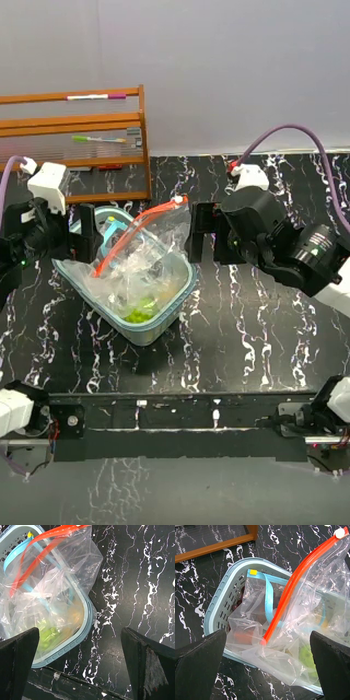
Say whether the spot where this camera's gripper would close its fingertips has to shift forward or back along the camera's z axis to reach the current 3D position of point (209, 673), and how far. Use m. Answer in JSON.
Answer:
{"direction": "back", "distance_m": 0.040}

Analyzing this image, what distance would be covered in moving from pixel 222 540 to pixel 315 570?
1.146 feet

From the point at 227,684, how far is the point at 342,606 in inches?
14.01

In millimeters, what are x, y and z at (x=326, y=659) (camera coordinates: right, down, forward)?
(46, 34, 101)

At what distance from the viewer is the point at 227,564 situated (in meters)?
0.464

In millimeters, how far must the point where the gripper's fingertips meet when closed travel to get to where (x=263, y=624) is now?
133

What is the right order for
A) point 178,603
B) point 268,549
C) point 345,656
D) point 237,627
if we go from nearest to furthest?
point 345,656 < point 237,627 < point 178,603 < point 268,549

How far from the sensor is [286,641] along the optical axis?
0.285 m

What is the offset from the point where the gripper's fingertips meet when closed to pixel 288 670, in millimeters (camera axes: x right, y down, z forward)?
(39, 75, 85)

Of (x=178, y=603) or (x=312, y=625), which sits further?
(x=178, y=603)

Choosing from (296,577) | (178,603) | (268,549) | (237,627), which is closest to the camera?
(296,577)

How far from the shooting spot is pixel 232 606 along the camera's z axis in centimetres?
32.5

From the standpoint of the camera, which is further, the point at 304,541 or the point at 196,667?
the point at 304,541

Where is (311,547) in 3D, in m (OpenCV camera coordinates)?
(0.175, -0.233, 0.504)

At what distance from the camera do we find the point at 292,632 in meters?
0.288

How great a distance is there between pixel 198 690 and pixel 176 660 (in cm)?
3.4

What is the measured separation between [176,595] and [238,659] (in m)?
0.309

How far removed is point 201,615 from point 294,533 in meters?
0.423

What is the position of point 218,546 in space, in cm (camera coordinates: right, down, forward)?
(-13.6, -20.7, 44.9)

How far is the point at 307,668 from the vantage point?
264mm

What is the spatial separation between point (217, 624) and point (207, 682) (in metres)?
0.175

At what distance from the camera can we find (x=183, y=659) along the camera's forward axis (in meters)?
0.077

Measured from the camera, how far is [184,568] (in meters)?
0.449

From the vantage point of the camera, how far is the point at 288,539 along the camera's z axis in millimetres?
502

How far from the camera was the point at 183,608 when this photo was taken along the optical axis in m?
0.425

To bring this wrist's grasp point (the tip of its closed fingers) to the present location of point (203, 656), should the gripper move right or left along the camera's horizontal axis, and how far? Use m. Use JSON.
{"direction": "left", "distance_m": 0.045}

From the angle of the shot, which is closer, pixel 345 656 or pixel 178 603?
pixel 345 656
